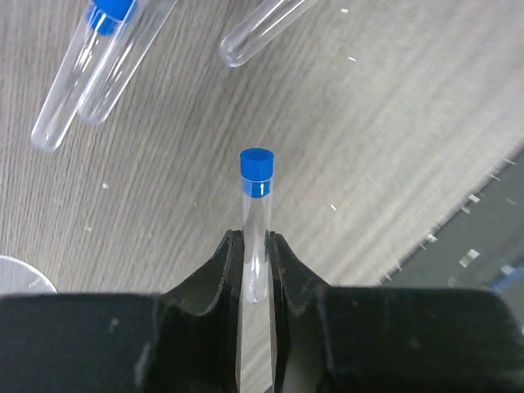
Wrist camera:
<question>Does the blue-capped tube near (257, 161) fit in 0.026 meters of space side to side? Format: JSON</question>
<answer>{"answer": true}</answer>
